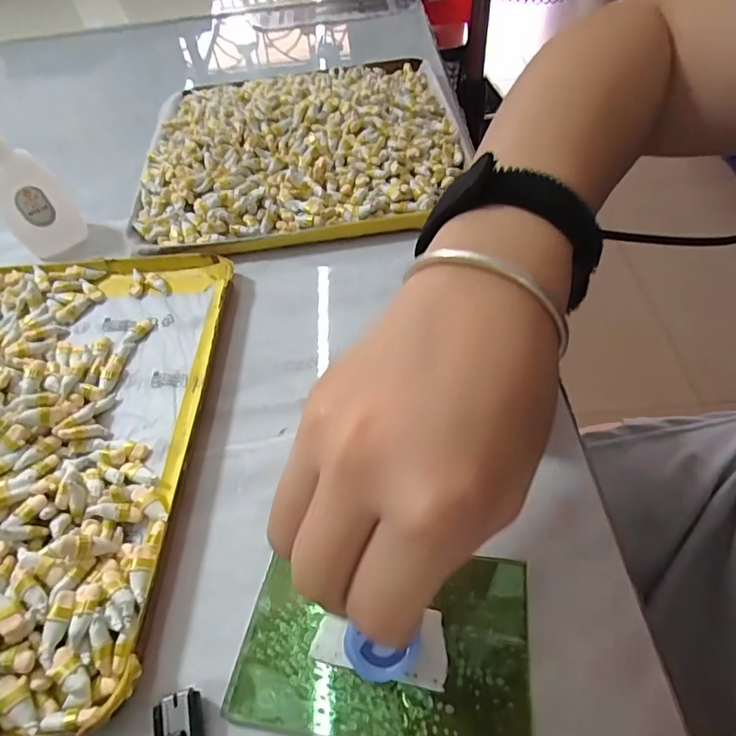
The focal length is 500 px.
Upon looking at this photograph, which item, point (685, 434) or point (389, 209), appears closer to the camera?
point (389, 209)

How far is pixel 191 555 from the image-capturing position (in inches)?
8.31

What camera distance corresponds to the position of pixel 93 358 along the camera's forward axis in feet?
0.89

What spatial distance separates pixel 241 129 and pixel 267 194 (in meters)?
0.08

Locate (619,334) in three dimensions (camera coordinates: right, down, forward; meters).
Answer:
(0.572, -0.076, 1.128)

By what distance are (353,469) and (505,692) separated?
0.374 ft

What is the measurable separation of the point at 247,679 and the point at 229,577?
0.130 ft

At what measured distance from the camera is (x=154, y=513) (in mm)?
216

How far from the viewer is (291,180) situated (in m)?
0.35

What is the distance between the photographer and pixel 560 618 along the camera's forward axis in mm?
184

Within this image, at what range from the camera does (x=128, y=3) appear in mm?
769

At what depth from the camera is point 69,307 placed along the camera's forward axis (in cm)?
29.9

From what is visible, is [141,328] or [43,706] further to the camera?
[141,328]

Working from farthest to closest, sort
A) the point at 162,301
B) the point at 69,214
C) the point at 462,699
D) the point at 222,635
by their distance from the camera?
the point at 69,214, the point at 162,301, the point at 222,635, the point at 462,699

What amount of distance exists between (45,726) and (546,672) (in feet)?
0.57

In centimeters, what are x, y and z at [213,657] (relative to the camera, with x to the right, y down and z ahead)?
(-5.9, 11.0, 18.7)

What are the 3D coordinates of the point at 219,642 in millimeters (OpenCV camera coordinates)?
(-57, 106, 191)

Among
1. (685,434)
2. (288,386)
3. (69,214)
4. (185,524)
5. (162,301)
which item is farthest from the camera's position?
(685,434)

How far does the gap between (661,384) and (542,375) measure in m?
1.07

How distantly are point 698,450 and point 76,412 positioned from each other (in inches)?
16.12

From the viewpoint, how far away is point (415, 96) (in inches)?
15.73

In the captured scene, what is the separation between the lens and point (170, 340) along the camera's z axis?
282 mm
